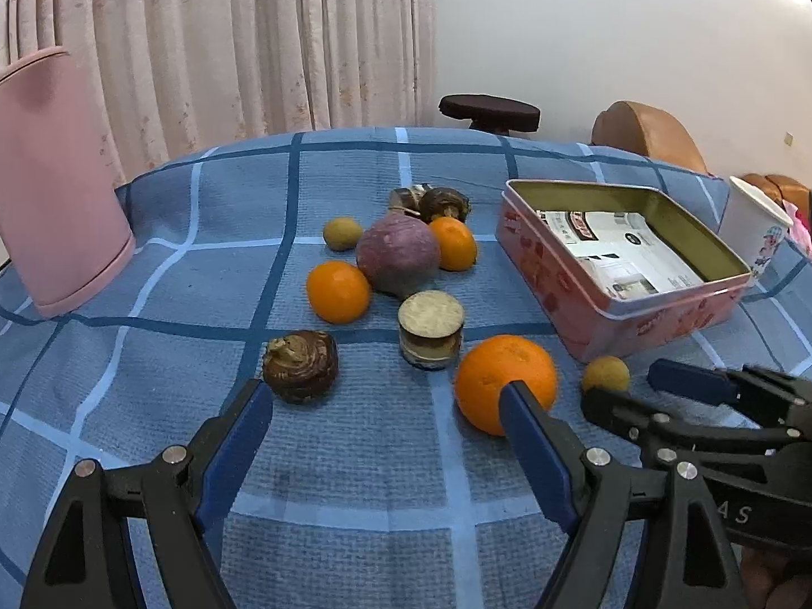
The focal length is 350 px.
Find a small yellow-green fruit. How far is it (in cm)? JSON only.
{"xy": [606, 373], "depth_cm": 14.3}
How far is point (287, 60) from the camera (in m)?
1.041
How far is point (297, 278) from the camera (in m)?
0.238
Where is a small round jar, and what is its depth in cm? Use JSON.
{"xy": [430, 328], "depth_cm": 16.3}
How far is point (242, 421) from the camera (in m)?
0.087
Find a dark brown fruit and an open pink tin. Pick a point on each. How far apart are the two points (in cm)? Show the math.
Dark brown fruit: pixel (299, 364), depth ≈ 15.6 cm
Open pink tin: pixel (655, 317), depth ≈ 15.5 cm
Difference across the image ≈ 19.8 cm
Depth difference = 15.6 - 15.5 = 0.1 cm
Straight-line distance = sqrt(difference across the image^2 + depth difference^2) = sqrt(19.8^2 + 0.1^2) = 19.8 cm
